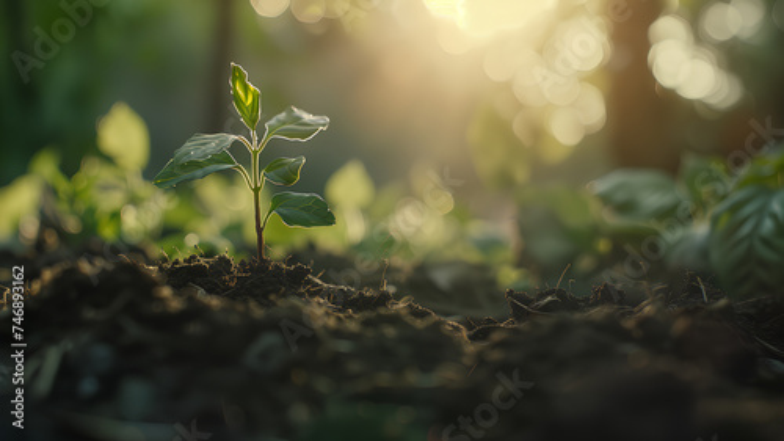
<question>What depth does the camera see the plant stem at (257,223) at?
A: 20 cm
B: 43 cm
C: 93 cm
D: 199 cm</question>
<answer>B</answer>
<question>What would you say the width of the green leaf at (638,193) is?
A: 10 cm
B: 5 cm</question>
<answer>B</answer>
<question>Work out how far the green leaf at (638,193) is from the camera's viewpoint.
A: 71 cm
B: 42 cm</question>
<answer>A</answer>
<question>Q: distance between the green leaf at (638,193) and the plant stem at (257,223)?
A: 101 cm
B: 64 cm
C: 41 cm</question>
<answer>C</answer>
